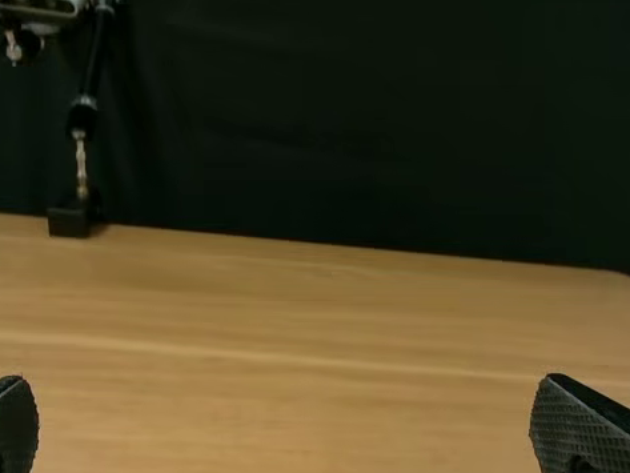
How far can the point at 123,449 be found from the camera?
13.14 inches

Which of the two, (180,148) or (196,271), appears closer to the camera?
(196,271)

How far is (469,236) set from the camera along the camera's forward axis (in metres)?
0.775

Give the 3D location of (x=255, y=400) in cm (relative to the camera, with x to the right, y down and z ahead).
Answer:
(-4.6, 12.4, 39.2)

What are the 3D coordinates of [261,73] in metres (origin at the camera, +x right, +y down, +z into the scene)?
(-0.071, -0.217, 0.679)

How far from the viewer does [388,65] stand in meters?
0.677

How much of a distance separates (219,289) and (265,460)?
21.8 cm

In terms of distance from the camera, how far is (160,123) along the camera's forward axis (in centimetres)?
70.3

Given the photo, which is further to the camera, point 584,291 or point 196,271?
point 584,291

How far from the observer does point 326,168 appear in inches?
28.82

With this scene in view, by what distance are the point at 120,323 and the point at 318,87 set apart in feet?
1.324

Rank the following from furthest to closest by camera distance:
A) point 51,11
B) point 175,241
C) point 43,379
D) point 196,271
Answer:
point 175,241 → point 196,271 → point 51,11 → point 43,379

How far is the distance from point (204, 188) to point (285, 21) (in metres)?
0.256

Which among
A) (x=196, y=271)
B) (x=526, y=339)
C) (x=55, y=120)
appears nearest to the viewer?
(x=526, y=339)

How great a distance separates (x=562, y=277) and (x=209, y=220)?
478 millimetres

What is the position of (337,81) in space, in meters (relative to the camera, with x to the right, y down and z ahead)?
(0.029, -0.206, 0.684)

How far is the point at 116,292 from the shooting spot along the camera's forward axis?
0.498 meters

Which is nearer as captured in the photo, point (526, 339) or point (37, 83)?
point (526, 339)

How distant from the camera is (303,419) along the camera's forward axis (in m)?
0.382

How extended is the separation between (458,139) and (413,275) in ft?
0.731

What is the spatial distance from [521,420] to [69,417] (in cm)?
33.5

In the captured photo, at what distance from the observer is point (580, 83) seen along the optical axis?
690 millimetres

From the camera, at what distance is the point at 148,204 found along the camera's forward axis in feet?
2.460
